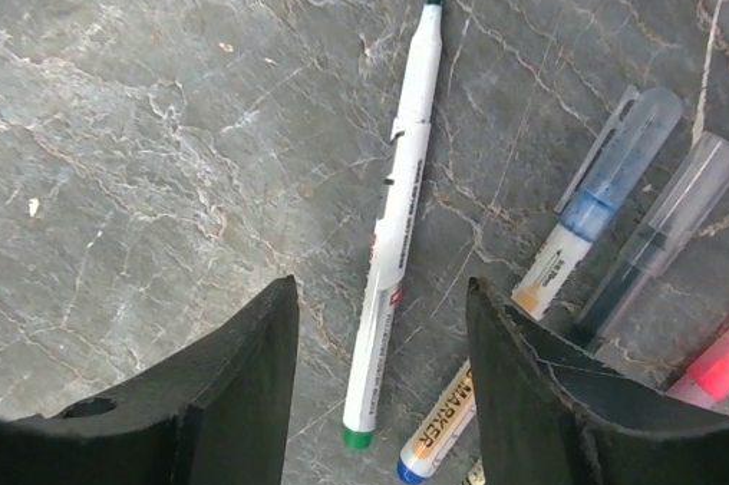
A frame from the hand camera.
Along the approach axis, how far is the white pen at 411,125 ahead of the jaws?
approx. 1.5 in
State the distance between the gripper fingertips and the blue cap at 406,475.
approx. 2.8 in
